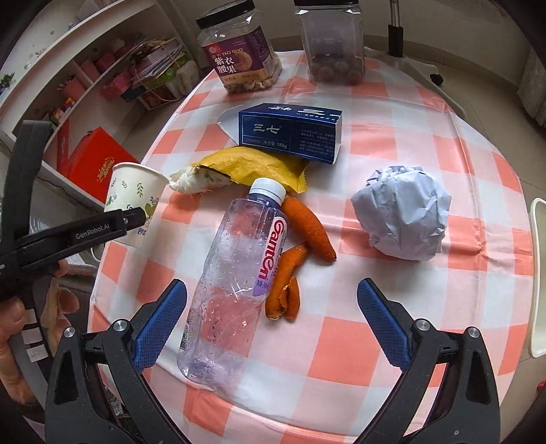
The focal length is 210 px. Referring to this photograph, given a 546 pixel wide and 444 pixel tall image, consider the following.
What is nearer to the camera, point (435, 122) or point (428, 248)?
point (428, 248)

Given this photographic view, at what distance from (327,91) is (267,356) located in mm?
341

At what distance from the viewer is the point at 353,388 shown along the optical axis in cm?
12.6

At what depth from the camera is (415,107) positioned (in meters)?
0.212

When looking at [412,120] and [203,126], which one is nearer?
[412,120]

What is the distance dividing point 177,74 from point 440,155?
1.213m

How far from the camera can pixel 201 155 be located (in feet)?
0.922

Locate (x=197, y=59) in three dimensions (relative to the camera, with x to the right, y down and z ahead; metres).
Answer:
(-0.452, -0.971, 0.910)

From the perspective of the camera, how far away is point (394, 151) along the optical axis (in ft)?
0.657

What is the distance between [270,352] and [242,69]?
38.1cm

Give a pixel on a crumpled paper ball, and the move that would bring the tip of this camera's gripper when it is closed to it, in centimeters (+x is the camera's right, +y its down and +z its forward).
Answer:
[403, 212], offset (8.3, -4.4, -1.2)

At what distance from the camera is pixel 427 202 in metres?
0.111

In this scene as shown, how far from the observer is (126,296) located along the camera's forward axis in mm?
225

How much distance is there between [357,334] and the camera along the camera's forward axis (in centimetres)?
14.7

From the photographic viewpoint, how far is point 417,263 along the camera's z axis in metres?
0.153

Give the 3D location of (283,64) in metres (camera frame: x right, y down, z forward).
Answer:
(0.021, -0.314, 0.330)

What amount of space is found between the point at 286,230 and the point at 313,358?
113 millimetres

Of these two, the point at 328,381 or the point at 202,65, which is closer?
the point at 328,381

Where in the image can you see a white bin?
[537,273]

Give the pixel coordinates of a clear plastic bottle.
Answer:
[235, 270]
